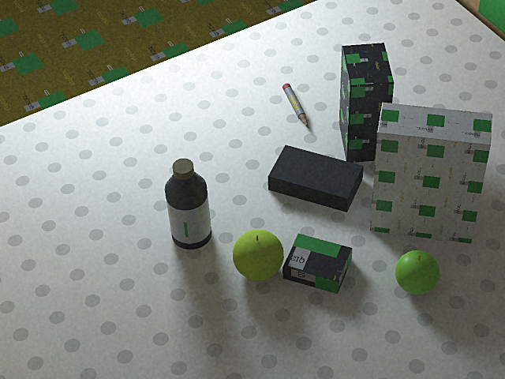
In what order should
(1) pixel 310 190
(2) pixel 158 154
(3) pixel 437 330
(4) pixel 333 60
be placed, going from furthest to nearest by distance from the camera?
(4) pixel 333 60 > (2) pixel 158 154 > (1) pixel 310 190 > (3) pixel 437 330

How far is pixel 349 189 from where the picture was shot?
60.34 inches

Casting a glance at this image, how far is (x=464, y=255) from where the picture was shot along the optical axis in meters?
1.481

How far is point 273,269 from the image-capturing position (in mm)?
1429

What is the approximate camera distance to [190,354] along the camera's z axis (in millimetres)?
1383

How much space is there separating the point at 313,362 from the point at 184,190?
30.3 centimetres

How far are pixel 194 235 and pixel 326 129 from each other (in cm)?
32.7

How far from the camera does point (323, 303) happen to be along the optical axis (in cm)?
143.2

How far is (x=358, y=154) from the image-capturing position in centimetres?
160.1

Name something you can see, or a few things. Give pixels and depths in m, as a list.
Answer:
- bottle (188, 206): 1.434 m
- box (316, 178): 1.552 m

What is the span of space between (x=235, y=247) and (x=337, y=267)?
0.150 m

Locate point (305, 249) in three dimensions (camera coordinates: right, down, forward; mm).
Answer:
(78, 88, 1464)

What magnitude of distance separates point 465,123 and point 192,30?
1717 mm

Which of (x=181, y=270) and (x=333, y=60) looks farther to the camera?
(x=333, y=60)

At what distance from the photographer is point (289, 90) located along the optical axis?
67.52 inches

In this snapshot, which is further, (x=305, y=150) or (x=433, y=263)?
(x=305, y=150)

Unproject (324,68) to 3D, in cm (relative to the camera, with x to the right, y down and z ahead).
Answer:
(12.8, -21.5, 177.1)

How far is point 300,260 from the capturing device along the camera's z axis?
1.451 meters
